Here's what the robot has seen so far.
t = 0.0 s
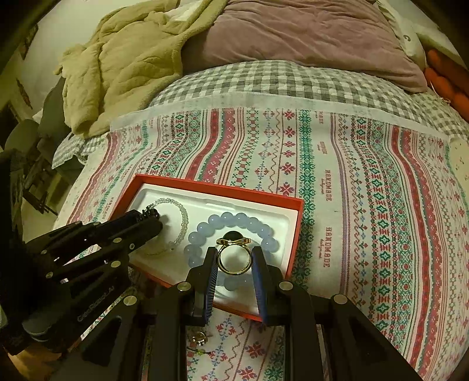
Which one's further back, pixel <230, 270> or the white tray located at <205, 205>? the white tray located at <205, 205>
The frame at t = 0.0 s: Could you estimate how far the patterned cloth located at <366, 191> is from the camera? 0.170 m
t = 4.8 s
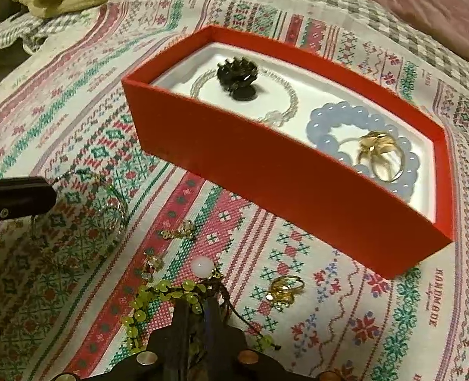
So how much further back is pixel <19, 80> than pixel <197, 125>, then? 0.148 m
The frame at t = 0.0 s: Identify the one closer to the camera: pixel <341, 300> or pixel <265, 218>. pixel <341, 300>
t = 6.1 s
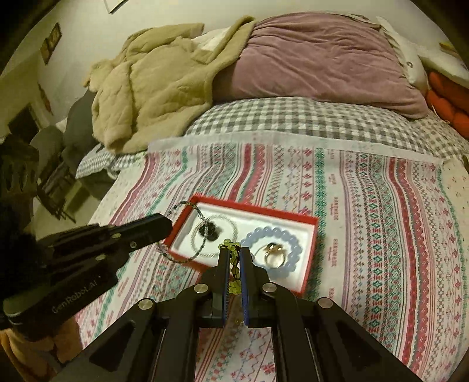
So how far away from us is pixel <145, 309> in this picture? 0.061 m
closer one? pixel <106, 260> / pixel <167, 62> pixel <106, 260>
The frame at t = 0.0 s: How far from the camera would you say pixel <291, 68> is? 0.304 m
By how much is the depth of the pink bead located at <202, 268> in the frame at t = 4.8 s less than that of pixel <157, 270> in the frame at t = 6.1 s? 0.125 m
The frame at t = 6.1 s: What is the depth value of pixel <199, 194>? 0.336 m
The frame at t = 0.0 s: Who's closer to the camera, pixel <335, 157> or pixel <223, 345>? pixel <223, 345>
